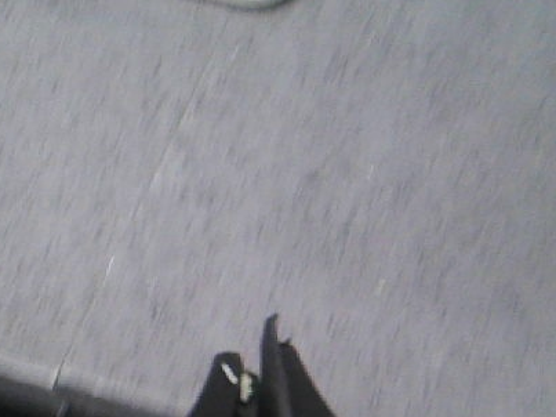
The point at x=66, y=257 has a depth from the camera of 13 in.
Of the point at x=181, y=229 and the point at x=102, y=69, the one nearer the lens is the point at x=181, y=229.
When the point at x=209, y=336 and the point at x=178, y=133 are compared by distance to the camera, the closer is the point at x=209, y=336.
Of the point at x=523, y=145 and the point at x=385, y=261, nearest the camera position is the point at x=385, y=261.
